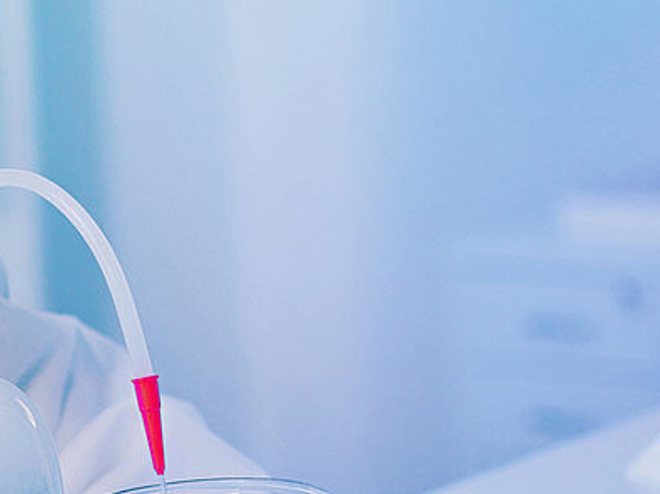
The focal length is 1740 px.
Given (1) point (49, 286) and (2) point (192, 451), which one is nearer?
(2) point (192, 451)

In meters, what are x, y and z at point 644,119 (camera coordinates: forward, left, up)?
(2.40, -0.43, 0.18)

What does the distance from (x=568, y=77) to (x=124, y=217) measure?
824 millimetres

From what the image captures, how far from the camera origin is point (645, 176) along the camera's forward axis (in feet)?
7.90

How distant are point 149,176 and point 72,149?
0.14m

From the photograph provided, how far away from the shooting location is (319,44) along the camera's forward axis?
2700mm

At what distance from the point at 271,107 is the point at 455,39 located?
14.0 inches

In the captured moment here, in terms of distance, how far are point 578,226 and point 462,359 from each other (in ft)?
0.83

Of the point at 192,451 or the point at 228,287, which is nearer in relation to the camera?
the point at 192,451

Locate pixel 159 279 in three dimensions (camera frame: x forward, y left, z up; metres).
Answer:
(2.92, 0.29, -0.05)

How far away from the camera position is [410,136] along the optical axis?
2637 mm

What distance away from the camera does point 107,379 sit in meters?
1.09

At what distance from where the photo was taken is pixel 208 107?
282 cm

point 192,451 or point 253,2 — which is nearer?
point 192,451

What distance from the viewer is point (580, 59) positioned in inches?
96.3

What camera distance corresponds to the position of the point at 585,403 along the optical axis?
233cm

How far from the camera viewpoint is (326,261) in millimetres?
2743

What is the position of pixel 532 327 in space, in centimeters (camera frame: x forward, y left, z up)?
(238, -28, -11)

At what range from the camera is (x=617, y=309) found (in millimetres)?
2292

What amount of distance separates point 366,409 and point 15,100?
77 cm

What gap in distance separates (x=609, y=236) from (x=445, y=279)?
0.26 metres
